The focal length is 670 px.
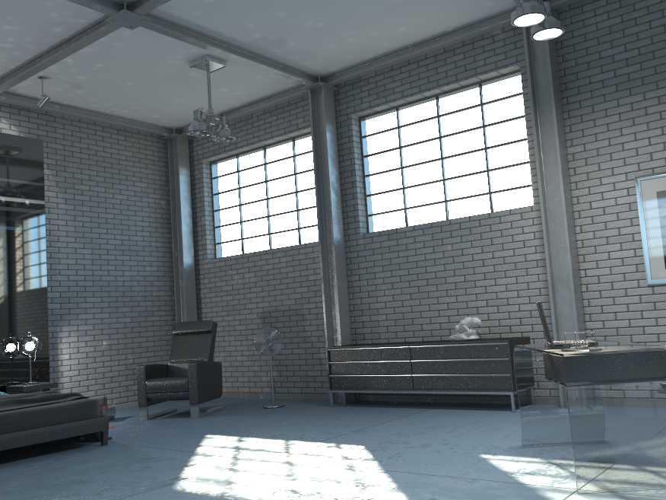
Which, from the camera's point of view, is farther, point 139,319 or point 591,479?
point 139,319

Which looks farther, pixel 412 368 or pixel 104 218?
pixel 104 218

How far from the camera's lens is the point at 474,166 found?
24.7 feet

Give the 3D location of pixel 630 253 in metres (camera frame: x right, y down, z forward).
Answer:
(2.78, 0.04, 6.28)

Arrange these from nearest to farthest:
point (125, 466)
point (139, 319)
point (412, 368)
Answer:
point (125, 466), point (412, 368), point (139, 319)

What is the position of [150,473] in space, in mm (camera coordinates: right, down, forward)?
(-1287, 1574, 4738)

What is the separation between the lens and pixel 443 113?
7.81m

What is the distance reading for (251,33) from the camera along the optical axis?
7035 mm

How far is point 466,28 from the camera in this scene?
721 cm

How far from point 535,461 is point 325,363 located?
445 cm

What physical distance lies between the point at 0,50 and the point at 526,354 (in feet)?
19.7

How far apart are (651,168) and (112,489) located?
17.2 feet

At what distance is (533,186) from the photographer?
690 centimetres

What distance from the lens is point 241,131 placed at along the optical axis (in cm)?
961

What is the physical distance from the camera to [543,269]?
6789mm

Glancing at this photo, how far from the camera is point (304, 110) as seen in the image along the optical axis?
8.88m

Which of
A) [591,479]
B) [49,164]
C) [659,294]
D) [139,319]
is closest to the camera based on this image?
[591,479]

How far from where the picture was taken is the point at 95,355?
8.89 meters

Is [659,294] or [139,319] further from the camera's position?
[139,319]

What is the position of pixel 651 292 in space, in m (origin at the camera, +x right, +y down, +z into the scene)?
(2.92, 0.39, 6.15)

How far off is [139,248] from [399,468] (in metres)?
6.35

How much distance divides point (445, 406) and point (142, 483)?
3.64m

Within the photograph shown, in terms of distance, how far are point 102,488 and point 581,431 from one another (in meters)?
2.99
